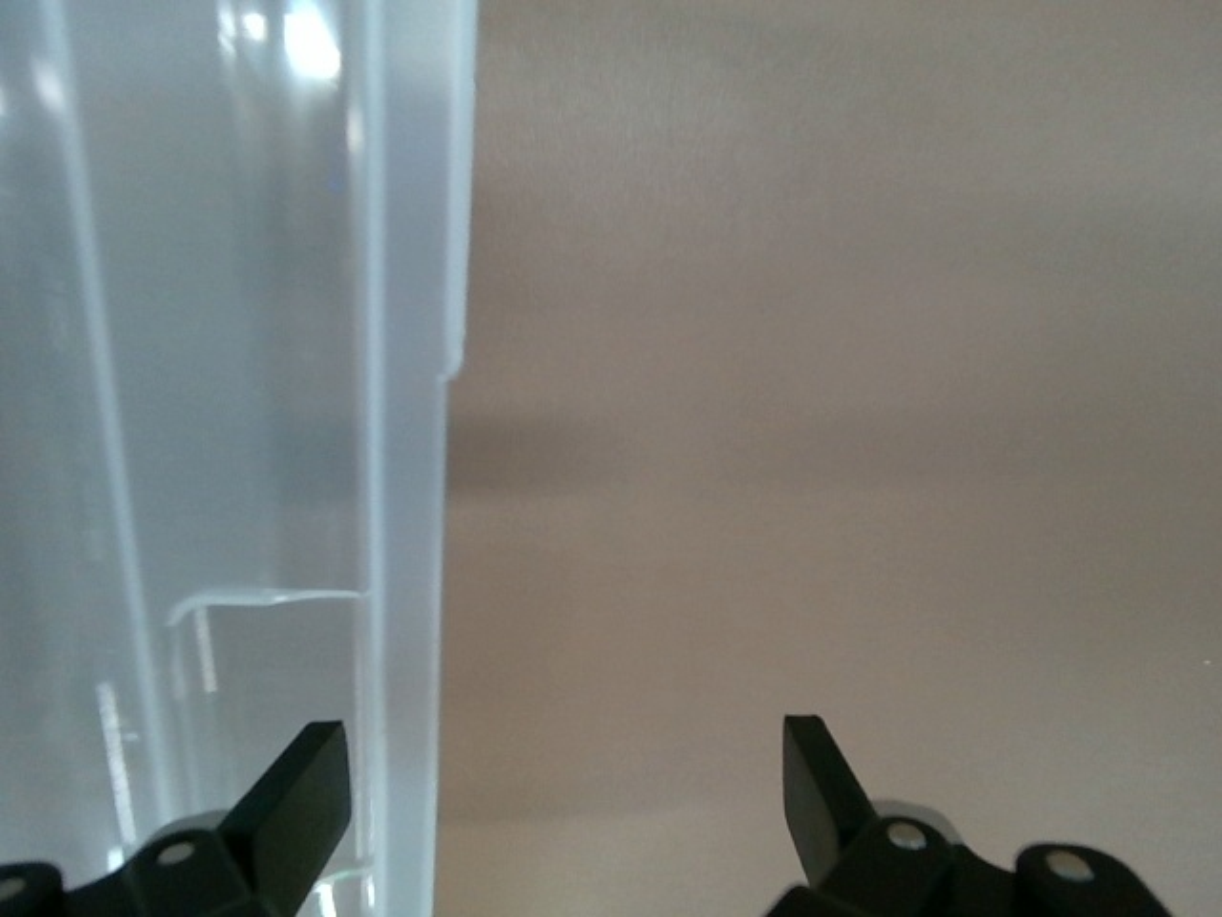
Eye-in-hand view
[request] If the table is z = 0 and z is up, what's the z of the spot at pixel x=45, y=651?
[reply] around 0.6 in
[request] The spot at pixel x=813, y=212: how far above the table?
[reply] around 0.0 in
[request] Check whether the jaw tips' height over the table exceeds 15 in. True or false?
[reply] false
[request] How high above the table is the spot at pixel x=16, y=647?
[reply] around 0.7 in
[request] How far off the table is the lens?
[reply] around 12.6 in
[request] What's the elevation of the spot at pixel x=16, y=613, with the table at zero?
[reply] around 0.6 in
